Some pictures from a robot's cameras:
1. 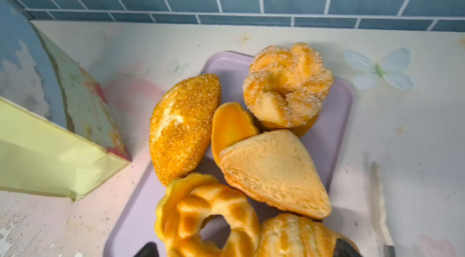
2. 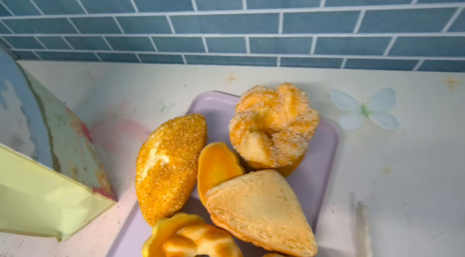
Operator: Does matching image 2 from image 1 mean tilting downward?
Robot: No
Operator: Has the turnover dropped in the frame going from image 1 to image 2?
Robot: Yes
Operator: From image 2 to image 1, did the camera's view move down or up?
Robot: Down
